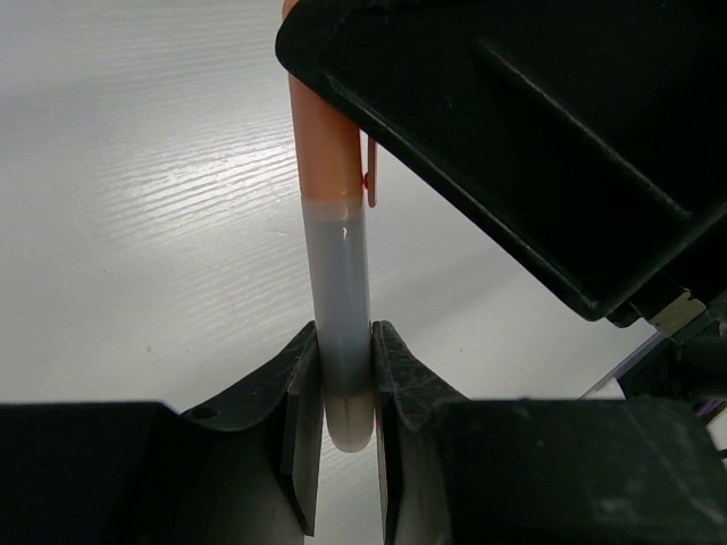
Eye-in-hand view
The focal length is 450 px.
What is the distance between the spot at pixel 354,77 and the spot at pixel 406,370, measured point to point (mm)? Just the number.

59

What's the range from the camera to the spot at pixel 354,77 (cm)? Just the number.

7.8

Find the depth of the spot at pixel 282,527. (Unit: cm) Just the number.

6.6

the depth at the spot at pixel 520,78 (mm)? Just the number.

73

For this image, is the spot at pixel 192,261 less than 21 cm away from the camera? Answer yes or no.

no

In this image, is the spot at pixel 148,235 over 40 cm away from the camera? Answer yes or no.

no

